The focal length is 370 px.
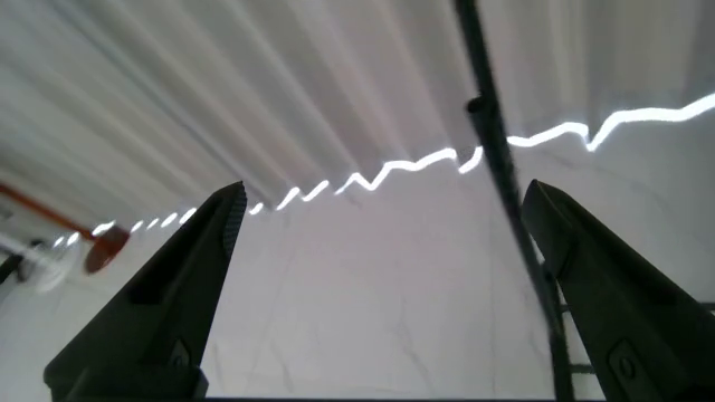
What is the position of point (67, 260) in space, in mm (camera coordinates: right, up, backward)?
(-2022, -402, -2530)

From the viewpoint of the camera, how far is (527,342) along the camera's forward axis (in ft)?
2.97

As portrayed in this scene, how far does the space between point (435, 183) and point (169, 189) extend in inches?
52.59

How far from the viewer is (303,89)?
1276 mm

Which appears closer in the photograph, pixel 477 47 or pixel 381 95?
pixel 477 47

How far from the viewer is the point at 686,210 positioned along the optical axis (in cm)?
91.6

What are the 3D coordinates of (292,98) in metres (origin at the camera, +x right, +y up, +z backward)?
(-0.224, 0.380, -1.309)

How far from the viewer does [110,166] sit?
177.8 centimetres

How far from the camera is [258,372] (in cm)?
124.8

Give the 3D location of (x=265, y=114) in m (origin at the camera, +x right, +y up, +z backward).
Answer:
(-0.337, 0.339, -1.373)

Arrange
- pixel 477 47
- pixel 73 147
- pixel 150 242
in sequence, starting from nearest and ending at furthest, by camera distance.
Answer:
pixel 477 47 → pixel 73 147 → pixel 150 242

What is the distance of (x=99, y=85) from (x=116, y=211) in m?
1.04

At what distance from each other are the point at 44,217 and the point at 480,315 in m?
2.81

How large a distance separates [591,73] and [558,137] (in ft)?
0.84

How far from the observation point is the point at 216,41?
1.14 meters

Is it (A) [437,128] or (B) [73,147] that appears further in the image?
(B) [73,147]

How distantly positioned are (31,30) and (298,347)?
139.8 centimetres

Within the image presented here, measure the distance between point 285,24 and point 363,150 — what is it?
22.11 inches

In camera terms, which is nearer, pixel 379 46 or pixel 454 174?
pixel 379 46

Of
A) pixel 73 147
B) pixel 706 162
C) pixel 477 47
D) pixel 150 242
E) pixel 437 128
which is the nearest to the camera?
pixel 477 47

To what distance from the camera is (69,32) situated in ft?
3.90

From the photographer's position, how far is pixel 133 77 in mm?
1288

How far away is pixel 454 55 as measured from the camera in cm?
110.7
